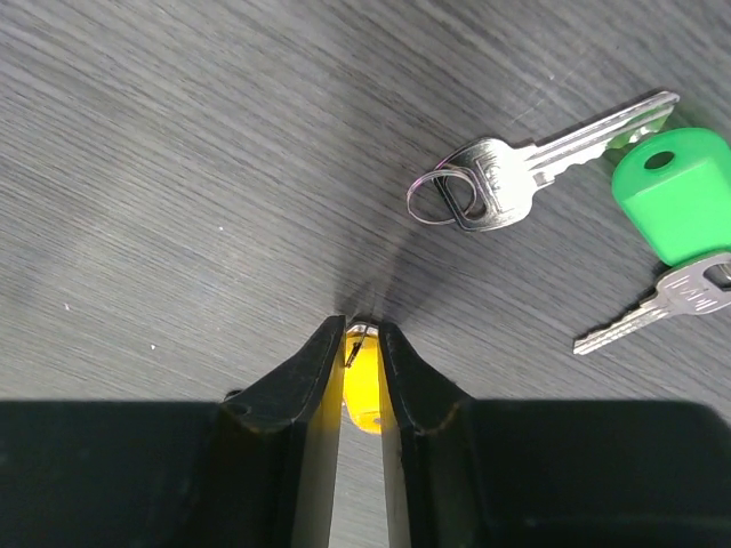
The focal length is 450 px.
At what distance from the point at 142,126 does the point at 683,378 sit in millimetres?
186

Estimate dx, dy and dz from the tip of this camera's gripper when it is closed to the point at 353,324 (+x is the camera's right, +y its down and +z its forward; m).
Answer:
(-0.002, 0.000, 0.005)

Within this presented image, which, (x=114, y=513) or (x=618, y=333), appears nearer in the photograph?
(x=114, y=513)

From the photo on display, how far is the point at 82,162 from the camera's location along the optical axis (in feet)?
0.406

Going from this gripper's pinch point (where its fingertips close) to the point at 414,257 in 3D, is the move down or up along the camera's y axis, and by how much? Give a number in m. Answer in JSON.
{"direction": "up", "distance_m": 0.023}

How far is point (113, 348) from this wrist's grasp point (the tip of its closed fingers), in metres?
0.112

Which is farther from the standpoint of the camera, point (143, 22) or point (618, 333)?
point (618, 333)

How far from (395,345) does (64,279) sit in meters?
0.127

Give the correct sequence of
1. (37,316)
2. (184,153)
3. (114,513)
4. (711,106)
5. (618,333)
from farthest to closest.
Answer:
(37,316) > (618,333) > (184,153) > (711,106) > (114,513)

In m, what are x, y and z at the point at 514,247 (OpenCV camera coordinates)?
(0.041, -0.007, 0.124)

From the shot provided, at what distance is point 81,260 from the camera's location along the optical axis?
15.2 cm

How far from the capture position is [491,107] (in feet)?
0.324

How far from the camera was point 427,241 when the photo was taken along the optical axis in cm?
12.6

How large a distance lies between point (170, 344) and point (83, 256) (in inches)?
1.89

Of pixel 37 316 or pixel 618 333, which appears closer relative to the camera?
pixel 618 333

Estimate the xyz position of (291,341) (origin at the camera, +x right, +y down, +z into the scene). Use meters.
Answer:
(-0.028, 0.026, 0.167)

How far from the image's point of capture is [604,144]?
0.099 m

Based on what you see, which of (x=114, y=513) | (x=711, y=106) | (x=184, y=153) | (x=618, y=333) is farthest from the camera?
(x=618, y=333)

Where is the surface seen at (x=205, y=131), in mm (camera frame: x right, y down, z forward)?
(-41, -36, 112)

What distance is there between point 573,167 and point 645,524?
3.63 inches

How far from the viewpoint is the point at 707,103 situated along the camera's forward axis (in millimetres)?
92

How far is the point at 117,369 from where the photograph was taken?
0.199 meters

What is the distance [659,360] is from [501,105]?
10.6 cm

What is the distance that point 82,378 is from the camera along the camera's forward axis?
209mm

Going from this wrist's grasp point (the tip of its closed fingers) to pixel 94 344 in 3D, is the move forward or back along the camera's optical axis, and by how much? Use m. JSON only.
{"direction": "forward", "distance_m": 0.037}

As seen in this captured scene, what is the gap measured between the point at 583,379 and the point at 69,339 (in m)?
0.206

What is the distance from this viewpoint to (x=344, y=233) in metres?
0.128
